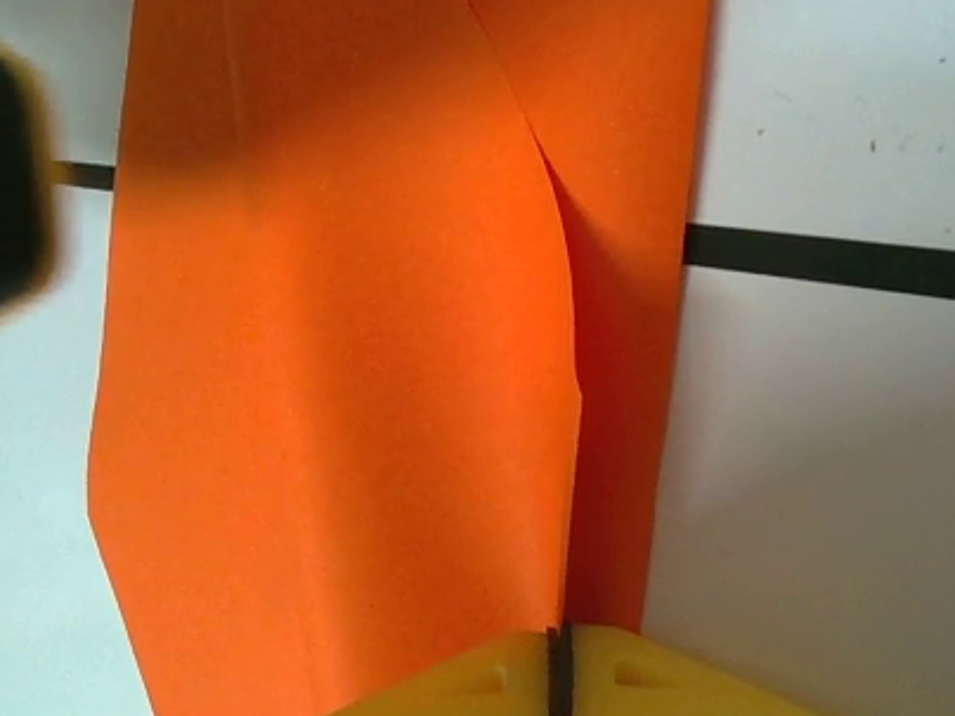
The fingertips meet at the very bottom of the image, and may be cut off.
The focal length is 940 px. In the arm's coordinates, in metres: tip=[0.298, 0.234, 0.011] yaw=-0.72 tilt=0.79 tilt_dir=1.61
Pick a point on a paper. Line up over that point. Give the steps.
Paper: at (355, 355)
Where the gripper would land: (581, 677)
Gap right in the picture ≈ -0.025 m
Gap up in the picture ≈ 0.034 m
Picture right, in the arm's axes = (cos(yaw), sin(yaw)) = (cos(-0.72), sin(-0.72)) = (0.752, -0.659)
Picture up, in the arm's axes = (-sin(yaw), cos(yaw)) = (0.659, 0.752)
Move = gap right × picture right + gap up × picture up = -0.025 × (0.752, -0.659) + 0.034 × (0.659, 0.752) = (0.004, 0.042) m
New position = tip + move = (0.298, 0.234) + (0.004, 0.042) = (0.302, 0.276) m
Distance to move = √(0.004² + 0.042²) = 0.042 m
Lined up before moving (within 0.02 m)? 0.042 ≥ 0.02, so no
